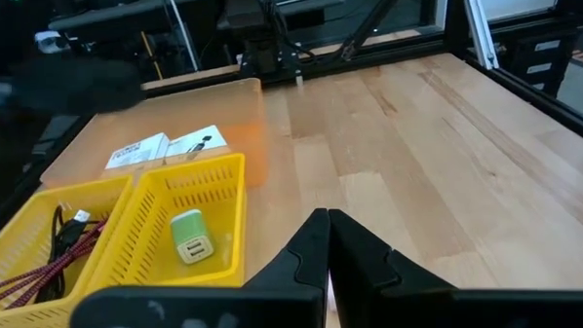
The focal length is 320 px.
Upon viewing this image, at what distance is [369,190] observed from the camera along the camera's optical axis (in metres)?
0.334

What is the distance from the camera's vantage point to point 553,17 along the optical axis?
586 mm

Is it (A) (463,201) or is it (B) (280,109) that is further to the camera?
(B) (280,109)

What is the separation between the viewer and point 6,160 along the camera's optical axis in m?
0.223

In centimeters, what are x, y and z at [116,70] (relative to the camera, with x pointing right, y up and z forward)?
(-10.5, 5.6, 19.2)

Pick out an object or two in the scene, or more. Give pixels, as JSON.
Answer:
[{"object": "black cord", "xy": [58, 225]}]

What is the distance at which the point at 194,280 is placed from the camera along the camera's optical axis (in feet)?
0.713

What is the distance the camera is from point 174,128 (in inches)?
19.61

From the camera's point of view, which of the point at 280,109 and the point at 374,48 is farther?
the point at 374,48

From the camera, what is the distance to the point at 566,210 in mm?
269

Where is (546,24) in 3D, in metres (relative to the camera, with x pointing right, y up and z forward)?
(0.473, 0.258, 0.574)

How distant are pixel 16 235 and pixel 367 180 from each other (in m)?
0.350

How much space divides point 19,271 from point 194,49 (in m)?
0.718

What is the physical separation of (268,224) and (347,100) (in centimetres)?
27.1

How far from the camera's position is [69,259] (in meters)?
0.292

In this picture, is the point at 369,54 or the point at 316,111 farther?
the point at 369,54

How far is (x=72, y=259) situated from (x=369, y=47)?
588 mm

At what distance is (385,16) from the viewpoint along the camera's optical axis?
0.548 meters
